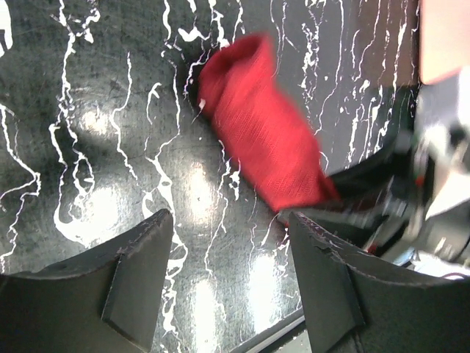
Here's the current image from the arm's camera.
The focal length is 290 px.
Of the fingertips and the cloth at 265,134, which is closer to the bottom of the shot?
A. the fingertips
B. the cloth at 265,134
A
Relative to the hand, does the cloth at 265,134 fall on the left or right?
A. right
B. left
A
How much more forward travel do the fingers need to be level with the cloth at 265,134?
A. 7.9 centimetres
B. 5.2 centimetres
A
